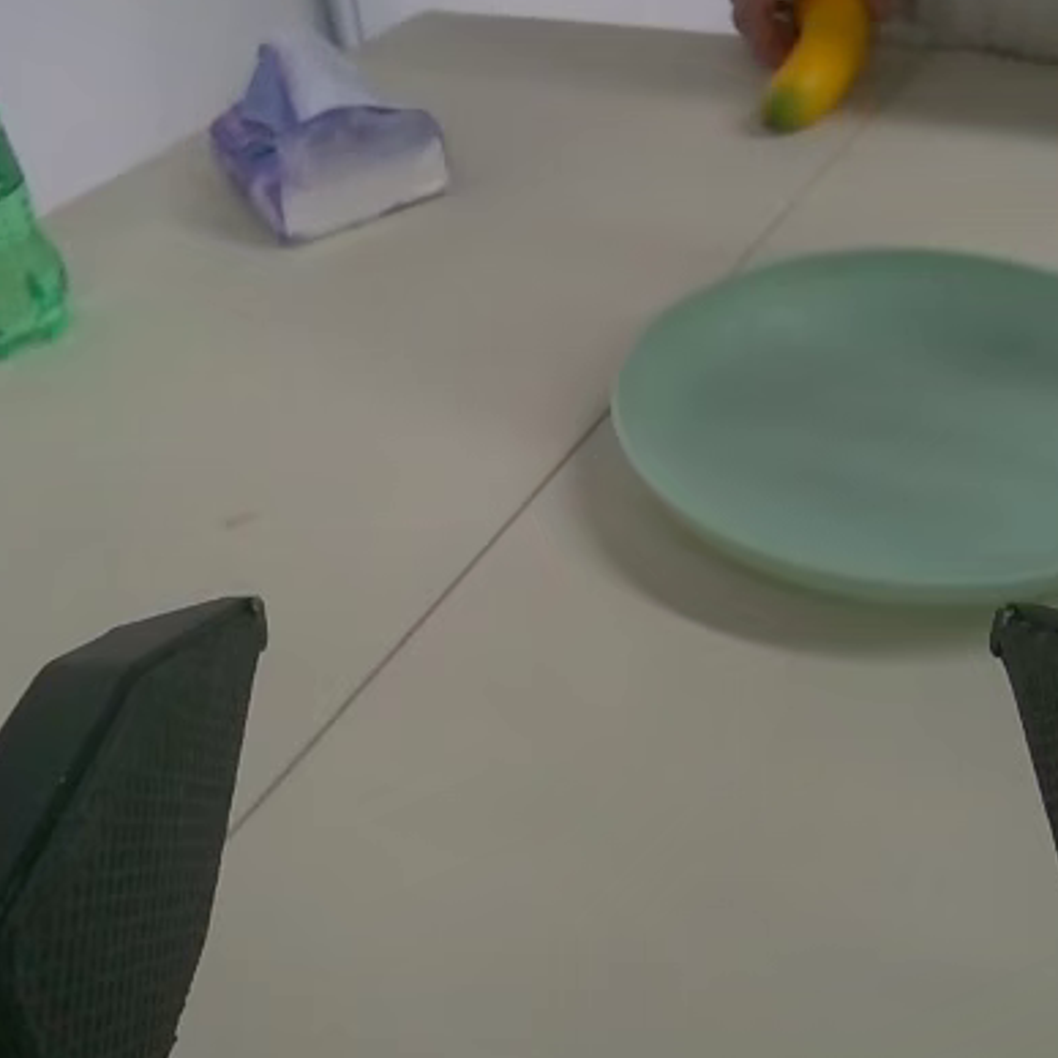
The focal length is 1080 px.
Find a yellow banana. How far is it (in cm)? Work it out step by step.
Position in the image: (819, 50)
Edges: (792, 44), (866, 65)
Apparent size = sqrt((866 - 792)^2 + (65 - 44)^2) = 77 px
Physical size: about 4.6 cm
Distance from the camera = focal length * physical size / apparent size = 1080 * 4.6 / 77 = 64.5 cm
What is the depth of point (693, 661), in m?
0.330
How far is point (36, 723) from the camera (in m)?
0.071
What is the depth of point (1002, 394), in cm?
40.2
